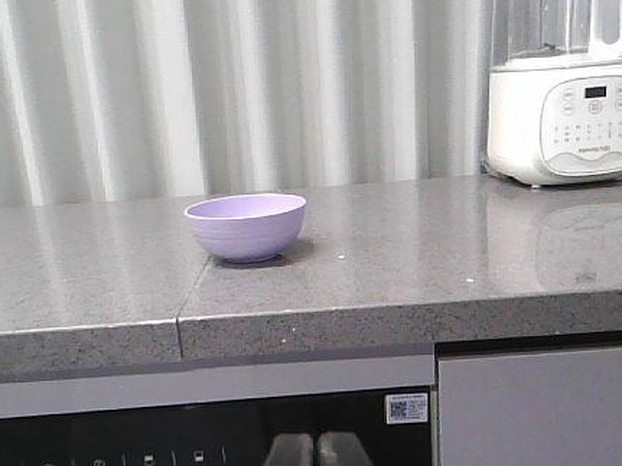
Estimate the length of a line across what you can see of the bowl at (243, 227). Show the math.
Physical size ≈ 11.5 cm
Edges: (192, 227), (300, 227)
Size in the image = 300 − 192 = 108 px
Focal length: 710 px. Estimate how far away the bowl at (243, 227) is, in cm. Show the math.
Depth = focal length × physical size ÷ size in the image = 710 × 11.5 ÷ 108 = 75.6 cm
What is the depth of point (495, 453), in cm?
68.9
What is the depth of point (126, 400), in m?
0.67
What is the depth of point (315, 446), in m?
0.11
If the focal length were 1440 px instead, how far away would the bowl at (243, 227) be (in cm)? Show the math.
Depth = focal length × physical size ÷ size in the image = 1440 × 11.5 ÷ 108 = 153.3 cm
